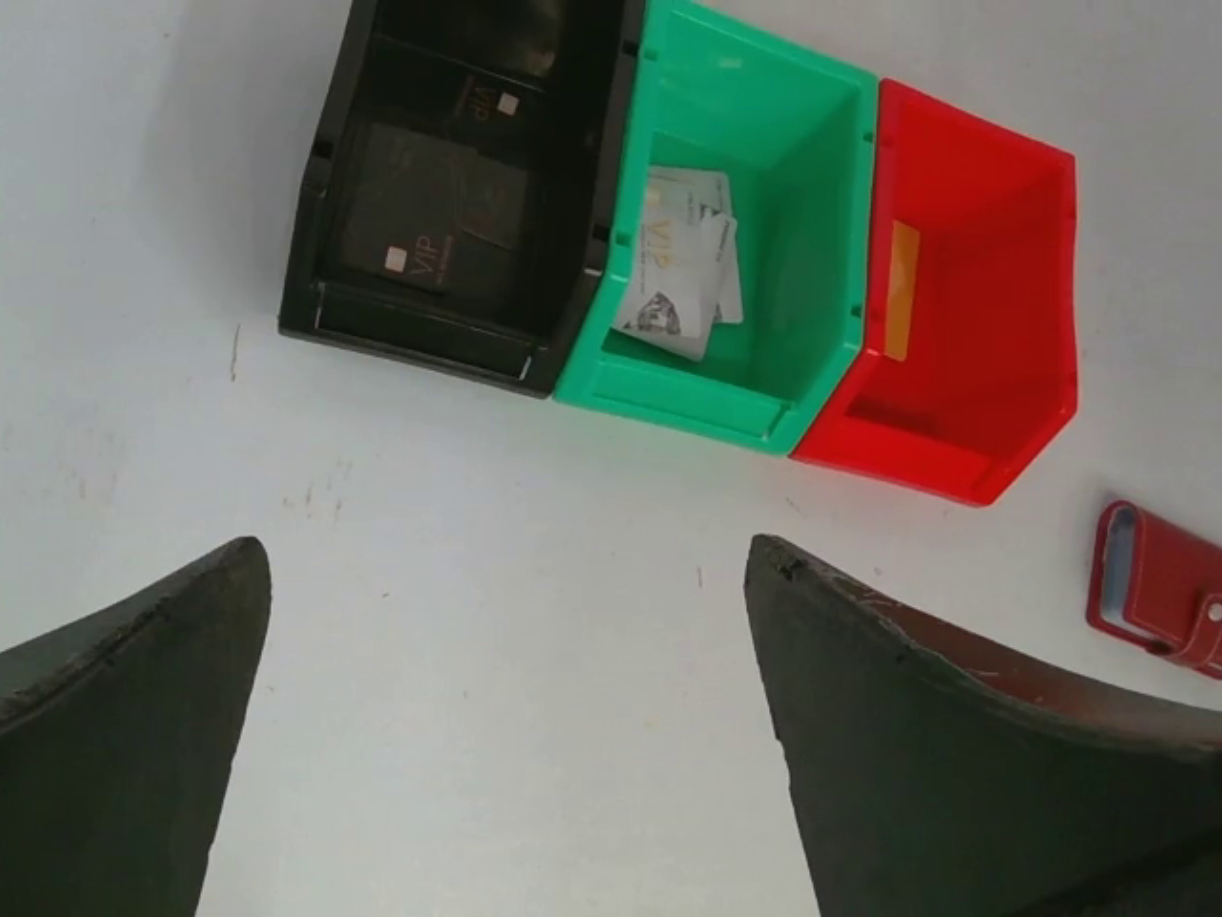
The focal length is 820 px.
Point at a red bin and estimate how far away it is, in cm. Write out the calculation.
Pixel: (951, 405)
Edge pixels: (921, 488), (1005, 131)
Size in the image = sqrt((1005 - 921)^2 + (488 - 131)^2) = 367 px
Physical size: about 18.1 cm
Distance = focal length * physical size / size in the image = 820 * 18.1 / 367 = 40.4 cm
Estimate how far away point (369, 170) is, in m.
0.385
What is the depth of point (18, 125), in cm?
35.0
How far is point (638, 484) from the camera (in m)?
0.401
